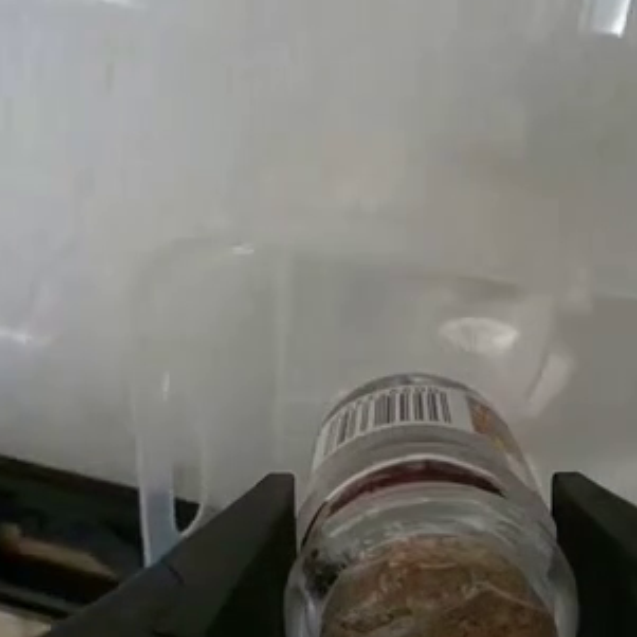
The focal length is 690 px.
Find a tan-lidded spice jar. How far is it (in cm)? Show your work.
Pixel: (424, 566)
Edges: (297, 561), (566, 561)
Apparent size = 566 - 297 = 269 px
Actual size ≈ 3.5 cm
Distance = focal length * actual size / apparent size = 690 * 3.5 / 269 = 9.0 cm
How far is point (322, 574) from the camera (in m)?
0.09
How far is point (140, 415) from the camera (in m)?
0.29
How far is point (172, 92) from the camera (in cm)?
22.9
